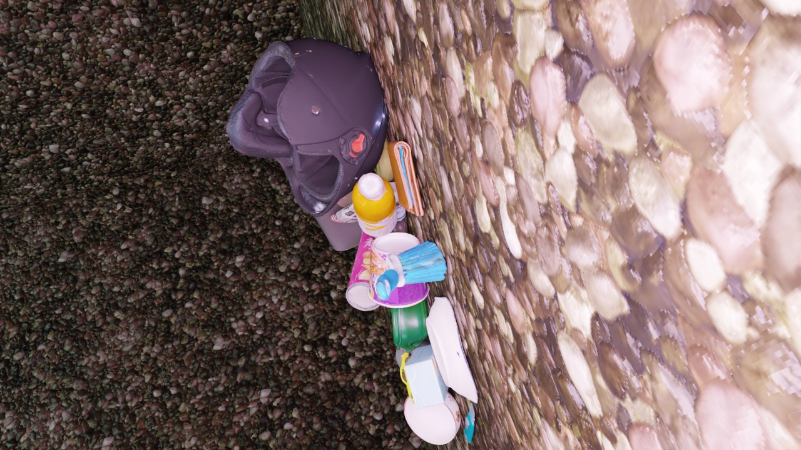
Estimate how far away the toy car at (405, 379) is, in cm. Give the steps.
Edges: (408, 351), (411, 399)
Physical size parallel to the image plane: about 8.9 cm
Apparent size = sqrt((411 - 408)^2 + (399 - 351)^2) = 48 px
Focal length: about 570 px
Distance = focal length * physical size / apparent size = 570 * 8.9 / 48 = 105.7 cm
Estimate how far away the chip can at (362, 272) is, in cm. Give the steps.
Edges: (362, 233), (369, 310)
Physical size parallel to the image plane: about 15.4 cm
Apparent size = sqrt((369 - 362)^2 + (310 - 233)^2) = 77 px
Distance = focal length * physical size / apparent size = 570 * 15.4 / 77 = 114.0 cm
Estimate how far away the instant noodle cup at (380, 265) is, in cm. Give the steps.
Edges: (398, 232), (399, 308)
Physical size parallel to the image plane: about 13.1 cm
Apparent size = sqrt((399 - 398)^2 + (308 - 232)^2) = 76 px
Distance = focal length * physical size / apparent size = 570 * 13.1 / 76 = 98.2 cm
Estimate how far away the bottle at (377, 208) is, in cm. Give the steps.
Edges: (374, 173), (374, 237)
Physical size parallel to the image plane: about 10.2 cm
Apparent size = 237 - 173 = 64 px
Distance = focal length * physical size / apparent size = 570 * 10.2 / 64 = 90.8 cm
